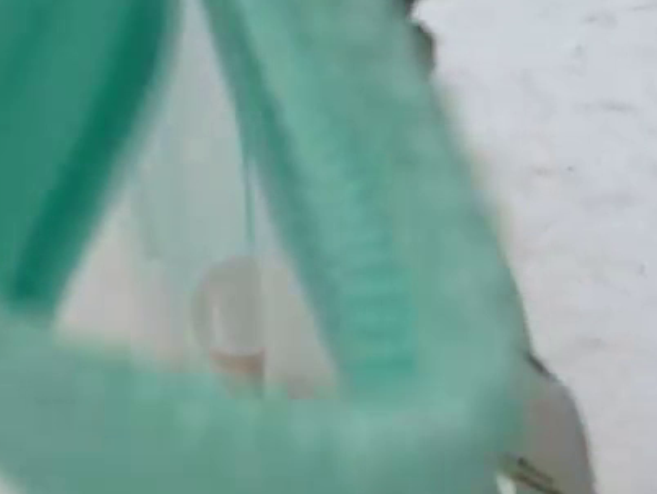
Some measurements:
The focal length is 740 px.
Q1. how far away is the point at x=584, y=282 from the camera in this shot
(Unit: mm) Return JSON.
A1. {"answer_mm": 282}

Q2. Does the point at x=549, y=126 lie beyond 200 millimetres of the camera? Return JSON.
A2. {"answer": true}

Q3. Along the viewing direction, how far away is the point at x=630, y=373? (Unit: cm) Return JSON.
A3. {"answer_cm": 25.8}

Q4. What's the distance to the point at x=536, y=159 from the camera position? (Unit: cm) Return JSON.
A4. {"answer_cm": 32.2}

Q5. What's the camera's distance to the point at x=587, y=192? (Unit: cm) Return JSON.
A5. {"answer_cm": 30.3}

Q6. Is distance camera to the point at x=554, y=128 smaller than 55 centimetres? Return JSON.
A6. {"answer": true}

